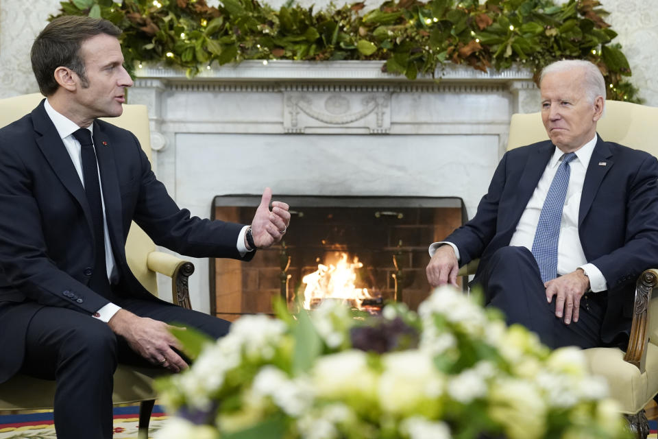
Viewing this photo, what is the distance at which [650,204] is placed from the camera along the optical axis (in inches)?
78.8

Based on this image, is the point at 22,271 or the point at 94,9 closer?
the point at 22,271

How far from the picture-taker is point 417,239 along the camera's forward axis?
3752 mm

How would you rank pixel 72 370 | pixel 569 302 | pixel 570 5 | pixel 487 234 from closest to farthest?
pixel 72 370
pixel 569 302
pixel 487 234
pixel 570 5

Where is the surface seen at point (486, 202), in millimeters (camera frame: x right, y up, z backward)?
(538, 60, -2354)

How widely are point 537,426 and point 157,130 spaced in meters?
3.29

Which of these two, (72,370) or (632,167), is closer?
(72,370)

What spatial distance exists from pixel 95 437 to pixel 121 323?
27 cm

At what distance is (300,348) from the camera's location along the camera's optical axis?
2.13 ft

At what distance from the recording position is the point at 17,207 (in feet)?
5.62

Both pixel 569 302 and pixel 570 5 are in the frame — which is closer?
pixel 569 302

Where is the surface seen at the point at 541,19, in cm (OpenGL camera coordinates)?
(100, 94, -324)

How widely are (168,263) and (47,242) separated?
43cm

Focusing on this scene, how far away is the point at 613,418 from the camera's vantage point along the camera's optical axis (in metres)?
0.62

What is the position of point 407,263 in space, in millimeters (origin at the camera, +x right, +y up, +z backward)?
(427, -237, -3760)

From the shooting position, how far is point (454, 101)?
11.9 feet

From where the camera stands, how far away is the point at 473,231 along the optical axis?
2281 mm

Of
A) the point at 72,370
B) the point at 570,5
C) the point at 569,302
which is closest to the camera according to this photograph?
the point at 72,370

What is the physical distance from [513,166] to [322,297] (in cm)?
159

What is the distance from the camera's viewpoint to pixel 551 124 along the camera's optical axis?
2.20 meters

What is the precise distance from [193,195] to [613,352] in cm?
248

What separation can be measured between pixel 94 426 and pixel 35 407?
29 cm

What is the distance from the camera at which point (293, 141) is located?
12.1 feet
